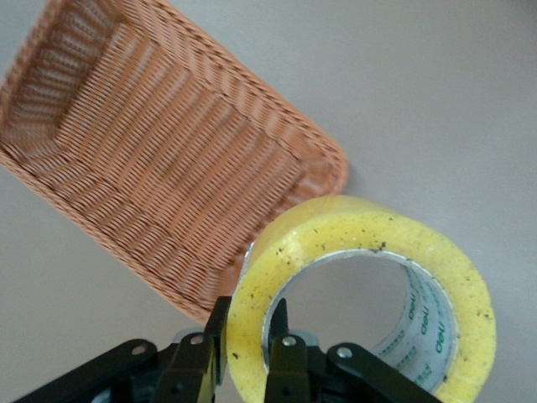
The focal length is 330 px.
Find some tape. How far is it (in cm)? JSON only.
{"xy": [440, 344], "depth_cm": 13.8}
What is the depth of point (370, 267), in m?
0.40
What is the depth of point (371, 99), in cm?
36.7
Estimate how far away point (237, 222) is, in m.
0.40
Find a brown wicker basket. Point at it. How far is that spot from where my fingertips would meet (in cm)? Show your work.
Where the fingertips would meet: at (250, 328), depth ≈ 16.4 cm
Brown wicker basket: at (135, 123), depth ≈ 39.0 cm
Forward = object depth - fingertip depth = 39.0 - 16.4 = 22.6 cm
Right of the fingertips ≈ -15.3 cm
Down from the fingertips ≈ -16.0 cm
Straight-line distance = √(forward² + right² + down²) = √(22.6² + (-15.3)² + (-16.0)²) = 31.6 cm
